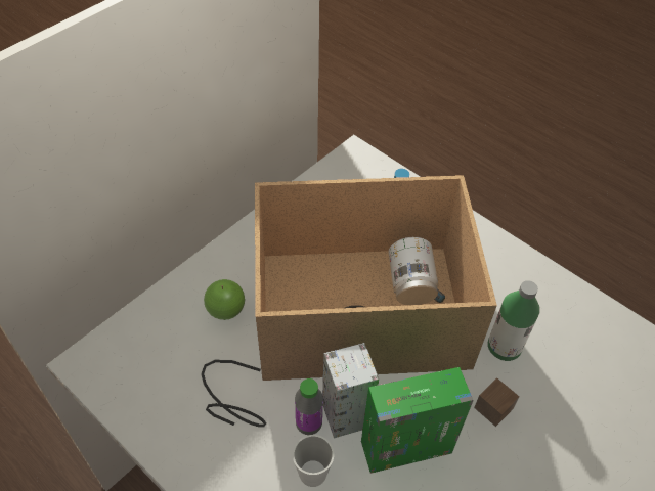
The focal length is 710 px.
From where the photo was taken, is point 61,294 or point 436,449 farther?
point 61,294

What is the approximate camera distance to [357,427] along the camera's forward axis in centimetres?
125.3

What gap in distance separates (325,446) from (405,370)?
0.238m

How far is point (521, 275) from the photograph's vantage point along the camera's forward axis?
1.493 m

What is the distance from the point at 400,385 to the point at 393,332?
0.143 meters

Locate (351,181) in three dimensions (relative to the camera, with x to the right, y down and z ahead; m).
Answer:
(0.046, -0.121, 1.350)

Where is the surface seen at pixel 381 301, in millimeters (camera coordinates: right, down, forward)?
(109, 113, 1442)

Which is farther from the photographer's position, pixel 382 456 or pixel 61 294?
pixel 61 294

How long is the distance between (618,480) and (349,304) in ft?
1.903

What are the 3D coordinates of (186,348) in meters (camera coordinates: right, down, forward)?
(-0.270, 0.198, 1.368)

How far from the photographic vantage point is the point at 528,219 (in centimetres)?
279.8

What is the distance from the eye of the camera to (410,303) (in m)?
1.409

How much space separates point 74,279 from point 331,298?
0.532 meters

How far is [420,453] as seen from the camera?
1207mm

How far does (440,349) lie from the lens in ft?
4.206

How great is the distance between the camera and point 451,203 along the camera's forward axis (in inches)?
55.68

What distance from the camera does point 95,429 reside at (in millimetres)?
1860

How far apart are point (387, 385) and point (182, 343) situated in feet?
1.525

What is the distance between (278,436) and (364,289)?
0.356 m

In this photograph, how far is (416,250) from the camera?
1.390 m
